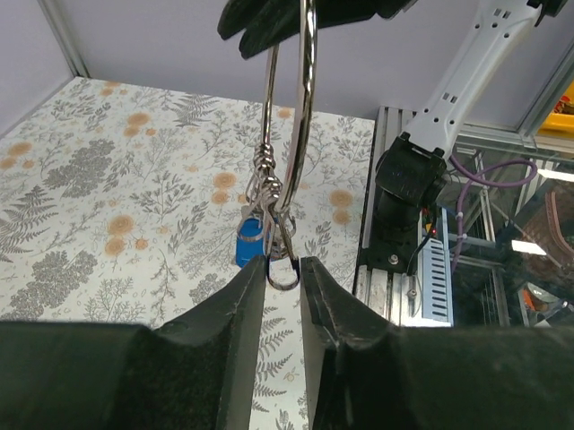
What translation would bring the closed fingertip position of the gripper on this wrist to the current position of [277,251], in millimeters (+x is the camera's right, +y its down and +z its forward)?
(-1, -5, 6)

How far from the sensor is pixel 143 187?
59.4 cm

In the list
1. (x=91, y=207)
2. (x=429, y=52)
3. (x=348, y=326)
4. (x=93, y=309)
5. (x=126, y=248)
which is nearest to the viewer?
(x=348, y=326)

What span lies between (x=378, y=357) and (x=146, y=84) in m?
0.94

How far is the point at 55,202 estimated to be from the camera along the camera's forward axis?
569 millimetres

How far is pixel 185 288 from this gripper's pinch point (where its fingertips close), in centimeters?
36.3

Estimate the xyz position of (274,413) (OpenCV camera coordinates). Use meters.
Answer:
(-0.016, 0.215, 0.383)

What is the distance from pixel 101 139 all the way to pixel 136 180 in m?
0.15

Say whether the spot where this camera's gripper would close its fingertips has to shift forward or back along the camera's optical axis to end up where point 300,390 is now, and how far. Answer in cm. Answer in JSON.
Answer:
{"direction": "forward", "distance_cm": 25.0}

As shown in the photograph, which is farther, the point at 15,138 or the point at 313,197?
the point at 15,138

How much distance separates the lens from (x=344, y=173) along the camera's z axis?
62.6cm

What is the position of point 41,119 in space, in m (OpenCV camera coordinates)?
(-0.509, -0.206, 0.709)

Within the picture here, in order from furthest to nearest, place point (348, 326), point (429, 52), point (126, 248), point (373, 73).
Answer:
1. point (373, 73)
2. point (429, 52)
3. point (126, 248)
4. point (348, 326)

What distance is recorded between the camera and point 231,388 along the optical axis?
0.238 feet

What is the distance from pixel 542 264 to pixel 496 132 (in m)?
0.32

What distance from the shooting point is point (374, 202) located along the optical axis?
0.57m

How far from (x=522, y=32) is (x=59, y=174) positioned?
2.351 ft

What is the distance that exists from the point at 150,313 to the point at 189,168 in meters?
0.28

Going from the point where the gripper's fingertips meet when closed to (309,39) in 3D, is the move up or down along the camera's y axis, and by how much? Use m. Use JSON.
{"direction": "up", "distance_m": 0.065}

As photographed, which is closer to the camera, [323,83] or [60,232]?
[60,232]

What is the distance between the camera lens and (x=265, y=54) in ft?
2.37

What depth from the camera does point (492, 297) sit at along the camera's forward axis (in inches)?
18.73

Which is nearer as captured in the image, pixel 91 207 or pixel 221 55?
pixel 91 207

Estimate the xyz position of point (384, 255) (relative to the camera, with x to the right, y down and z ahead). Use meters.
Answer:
(0.138, 0.052, 0.506)

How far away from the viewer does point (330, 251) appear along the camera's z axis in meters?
0.52

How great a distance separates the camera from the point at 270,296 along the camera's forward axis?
18.57 inches

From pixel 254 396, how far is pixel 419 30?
65.5 centimetres
